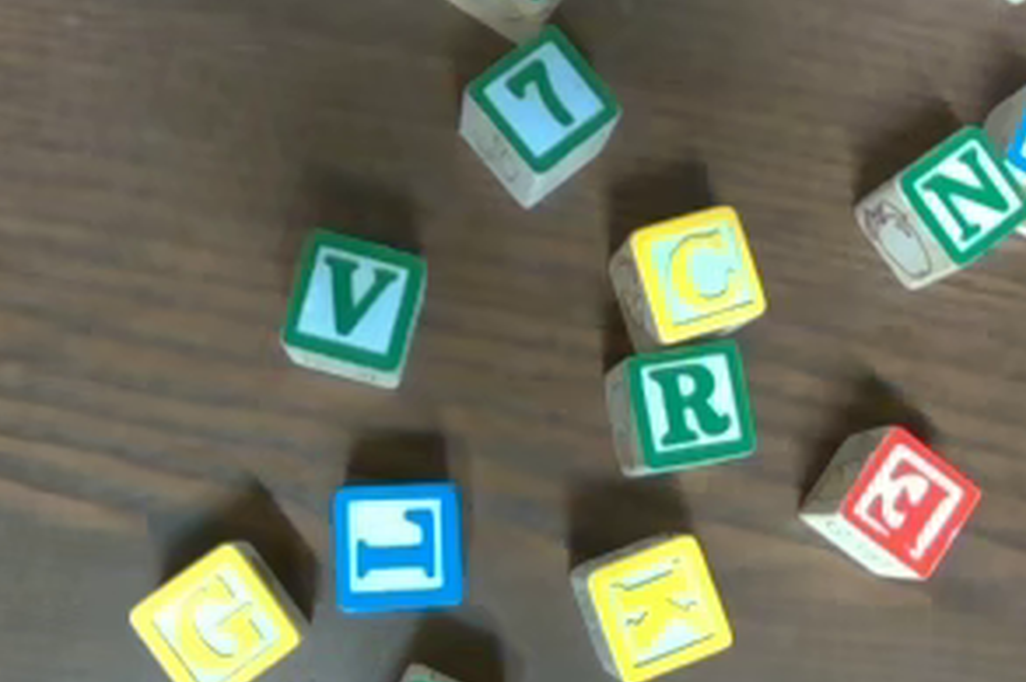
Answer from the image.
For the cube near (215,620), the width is 1.3 in.
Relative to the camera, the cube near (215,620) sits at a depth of 10.7 in.
